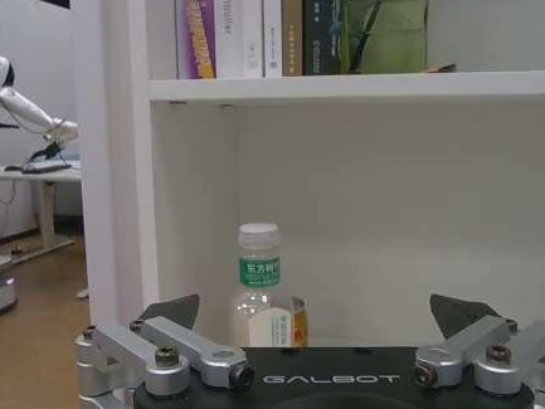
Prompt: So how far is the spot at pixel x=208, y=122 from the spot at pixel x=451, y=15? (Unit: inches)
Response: 13.0 inches

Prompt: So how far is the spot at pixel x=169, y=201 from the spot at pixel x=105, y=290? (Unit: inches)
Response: 14.4 inches

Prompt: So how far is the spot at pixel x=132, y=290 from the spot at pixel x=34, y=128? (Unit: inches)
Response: 98.3 inches

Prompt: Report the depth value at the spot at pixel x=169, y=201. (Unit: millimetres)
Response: 513 millimetres

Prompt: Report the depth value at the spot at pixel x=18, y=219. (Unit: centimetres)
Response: 434.4 centimetres

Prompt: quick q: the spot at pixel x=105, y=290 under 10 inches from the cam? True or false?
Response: false

